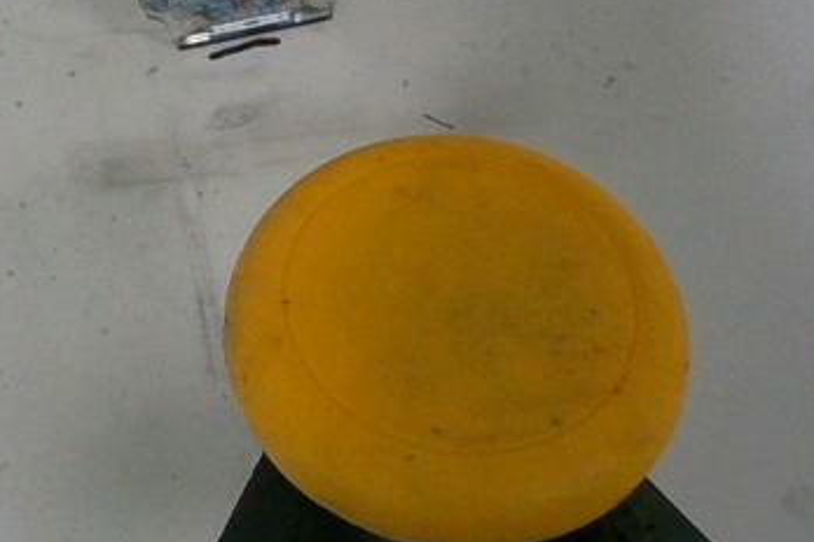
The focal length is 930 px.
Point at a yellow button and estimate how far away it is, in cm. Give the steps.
Location: (454, 328)
Opposite edges: (225, 343), (686, 343)
Span in pixels = 686 - 225 = 461 px
Physical span: about 3.7 cm
Distance = focal length * physical span / span in pixels = 930 * 3.7 / 461 = 7.5 cm
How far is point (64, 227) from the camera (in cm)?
17.8
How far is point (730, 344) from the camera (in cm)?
15.4
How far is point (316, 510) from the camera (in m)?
0.078
